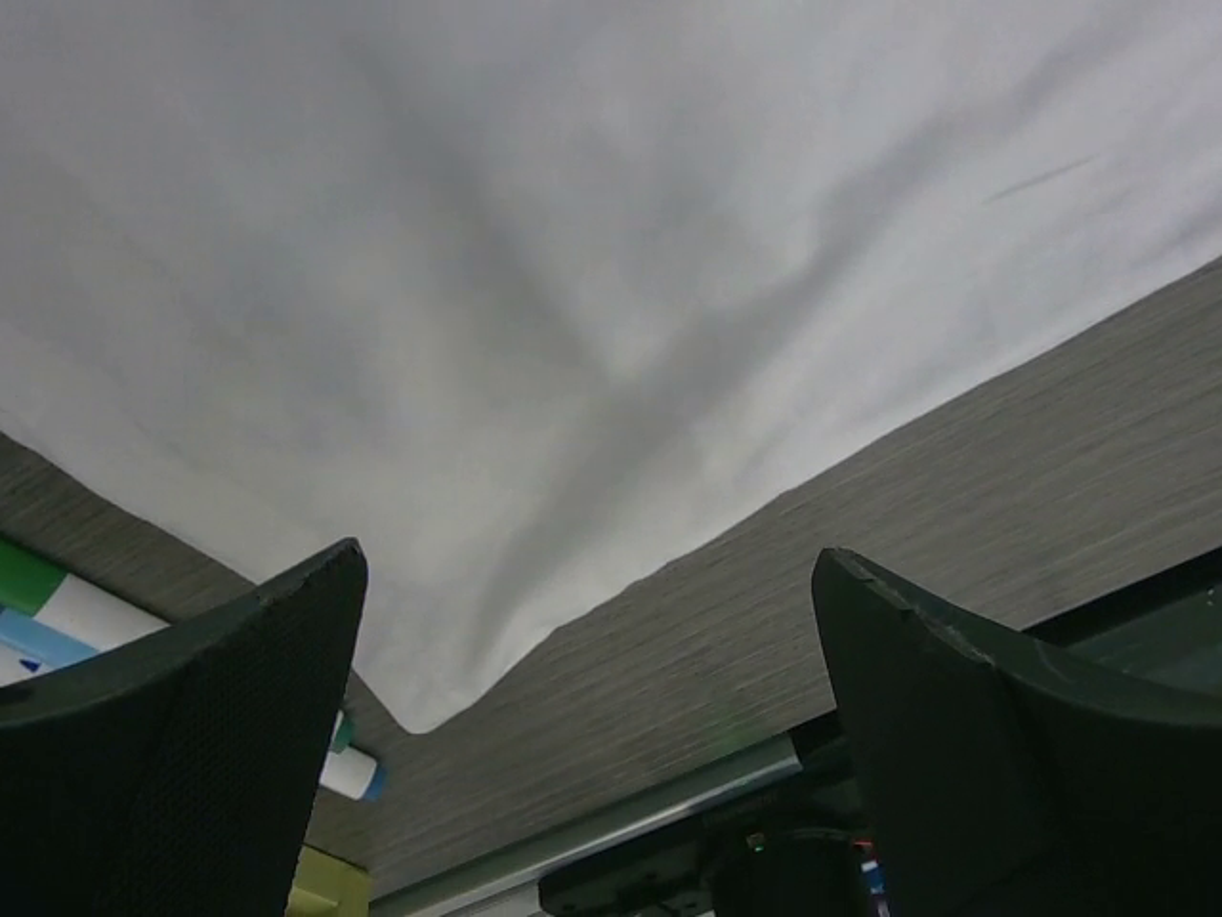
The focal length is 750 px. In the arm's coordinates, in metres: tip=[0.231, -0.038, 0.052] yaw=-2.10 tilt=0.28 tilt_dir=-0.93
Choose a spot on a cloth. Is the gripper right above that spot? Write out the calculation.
Cloth: at (503, 291)
Where the gripper would land: (579, 445)
Offset right in the image ≈ -0.015 m
Offset up in the image ≈ 0.040 m
Image right, in the arm's axes = (cos(yaw), sin(yaw)) = (cos(-2.10), sin(-2.10)) = (-0.505, -0.863)
Image up, in the arm's axes = (-sin(yaw), cos(yaw)) = (0.863, -0.505)
Move = offset right * image right + offset up * image up = -0.015 * (-0.505, -0.863) + 0.040 * (0.863, -0.505) = (0.042, -0.007) m
Target = tip + move = (0.231, -0.038) + (0.042, -0.007) = (0.273, -0.045) m
Length of the move = sqrt(0.042^2 + (-0.007)^2) = 0.043 m
Lined up (within 0.02 m)? 0.043 >= 0.02, so no
